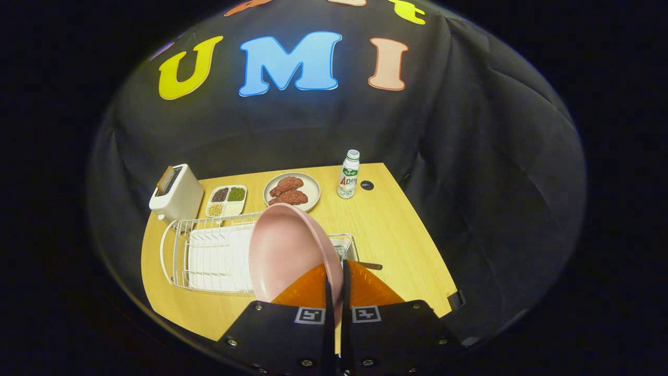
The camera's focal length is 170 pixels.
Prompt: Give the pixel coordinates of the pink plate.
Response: [284, 250]

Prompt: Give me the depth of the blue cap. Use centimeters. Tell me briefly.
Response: This photo doesn't show any blue cap.

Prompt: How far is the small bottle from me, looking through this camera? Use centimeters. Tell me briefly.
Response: 52.1 cm from the camera.

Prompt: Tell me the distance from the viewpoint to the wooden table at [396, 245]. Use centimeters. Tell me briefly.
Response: Around 48.5 cm.

